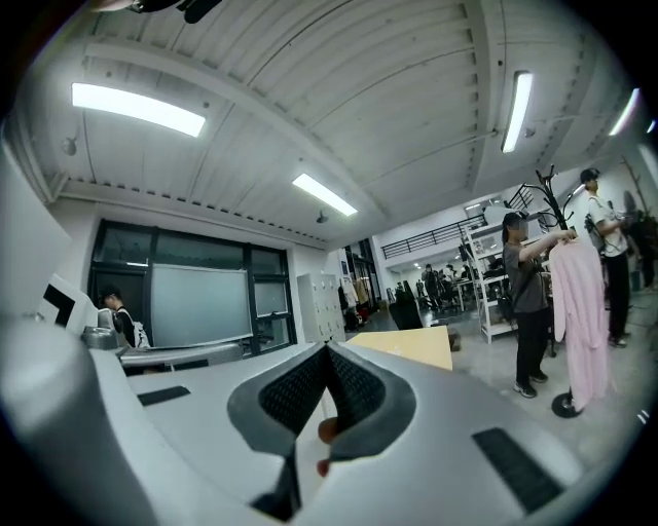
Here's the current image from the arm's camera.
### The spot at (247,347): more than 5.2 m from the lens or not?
No

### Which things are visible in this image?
Visible are a gripper, several people, a coat rack, a pink garment, white shelving, pale lockers, a dark-framed window, a railing and ceiling lights.

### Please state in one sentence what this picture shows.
The picture shows a wide-angle view past a gripper's jaws into a large indoor room, where a person stands beside a coat rack with a pink garment hanging on it.

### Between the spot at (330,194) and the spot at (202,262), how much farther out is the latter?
About 0.38 m

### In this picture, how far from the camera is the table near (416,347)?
About 1.00 m

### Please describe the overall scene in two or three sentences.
A fisheye camera looks over the grey and black jaws of a gripper into a spacious room with a white ribbed ceiling and bright rectangular lights. On the right, people in dark caps stand near a coat rack holding a long pink garment, with white shelving behind them. On the left, another person wearing a cap is near a large dark-framed window.

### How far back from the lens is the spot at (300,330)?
About 3.07 m

